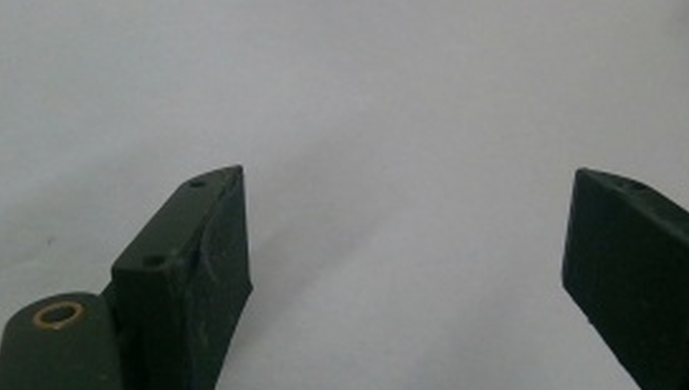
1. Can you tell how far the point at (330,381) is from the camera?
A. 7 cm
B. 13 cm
B
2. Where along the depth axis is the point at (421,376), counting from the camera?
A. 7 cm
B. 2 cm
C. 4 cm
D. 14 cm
D
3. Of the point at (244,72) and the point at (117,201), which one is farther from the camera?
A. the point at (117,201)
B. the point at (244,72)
B
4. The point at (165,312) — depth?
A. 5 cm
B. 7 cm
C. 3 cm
B
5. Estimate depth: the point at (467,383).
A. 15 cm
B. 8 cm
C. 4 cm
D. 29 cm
A
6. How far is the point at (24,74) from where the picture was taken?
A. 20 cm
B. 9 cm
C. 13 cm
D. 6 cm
C
